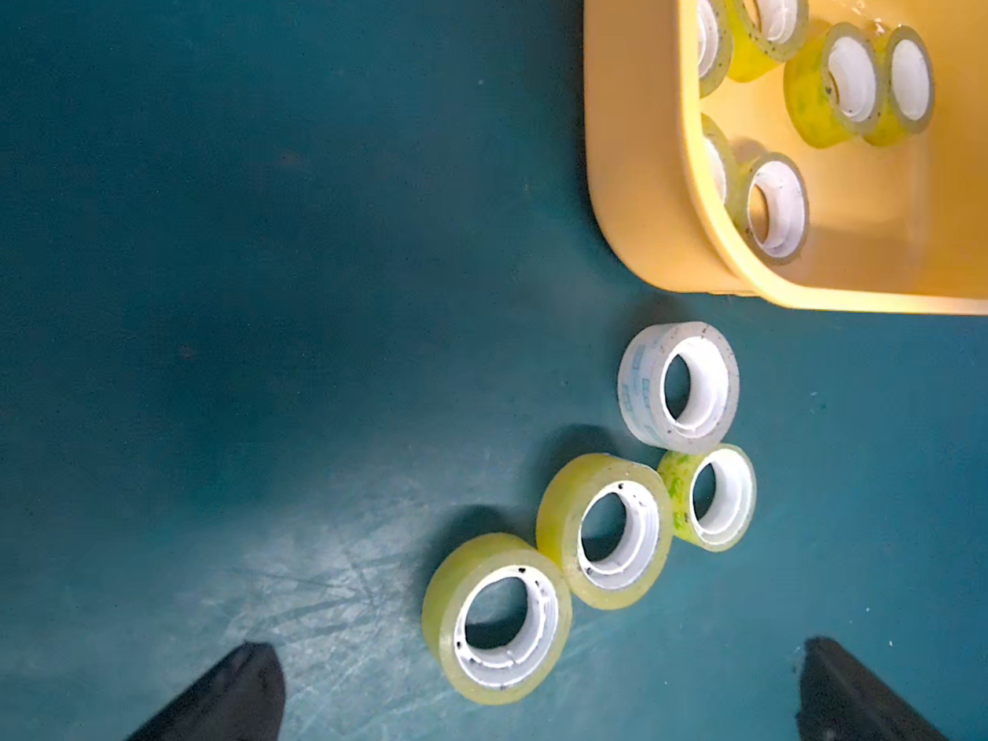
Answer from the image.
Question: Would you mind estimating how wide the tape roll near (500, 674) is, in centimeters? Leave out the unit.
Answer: 4.7

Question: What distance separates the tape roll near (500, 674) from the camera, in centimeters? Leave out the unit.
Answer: 16.1

